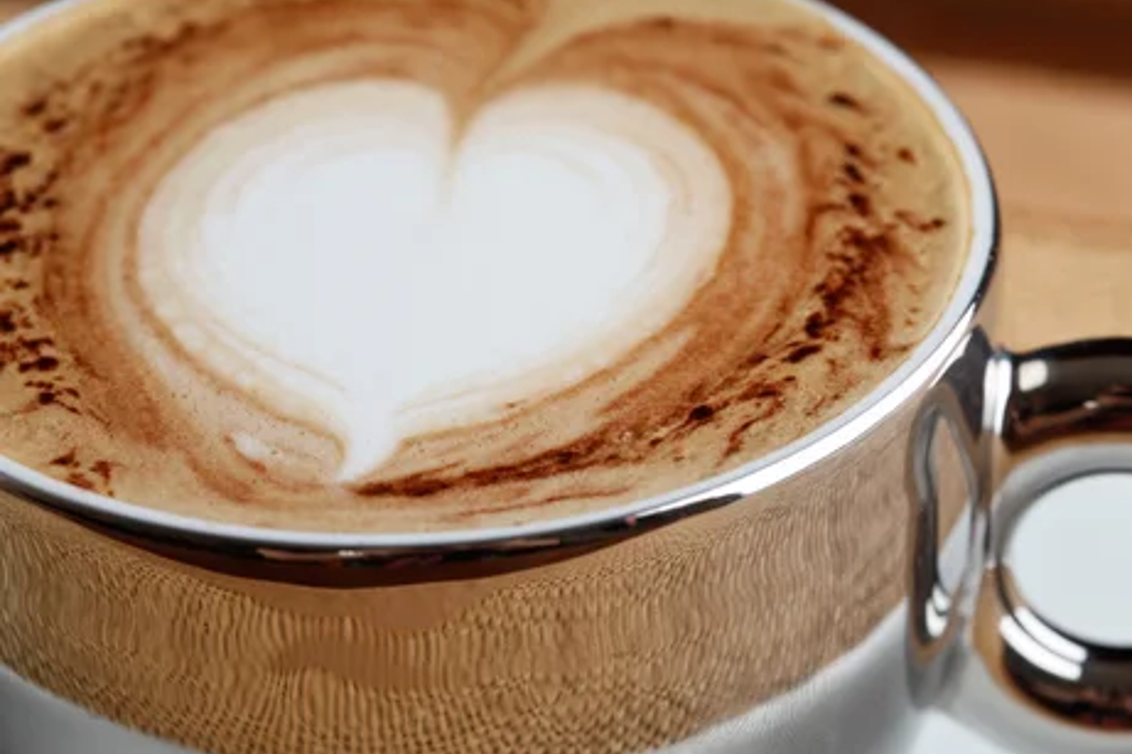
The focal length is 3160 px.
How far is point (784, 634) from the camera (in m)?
0.222
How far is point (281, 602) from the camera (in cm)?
21.0
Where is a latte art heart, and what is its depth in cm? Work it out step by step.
Position in the image: (428, 249)
Opposite edges: (143, 288), (728, 214)
Apparent size = sqrt((728 - 143)^2 + (288 - 214)^2) = 590 px
Physical size: about 4.5 cm
Depth = focal length * physical size / apparent size = 3160 * 4.5 / 590 = 24.1 cm
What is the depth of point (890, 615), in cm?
23.1
